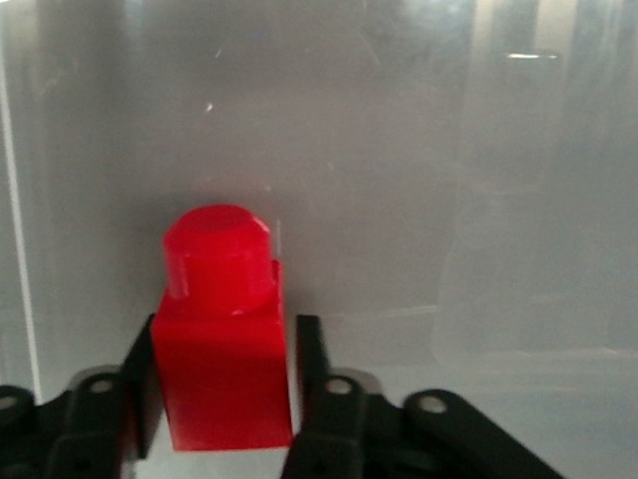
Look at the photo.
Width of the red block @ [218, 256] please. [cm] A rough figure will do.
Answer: 3
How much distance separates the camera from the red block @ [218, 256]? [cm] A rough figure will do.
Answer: 12
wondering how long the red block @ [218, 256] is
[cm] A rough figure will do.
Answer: 6
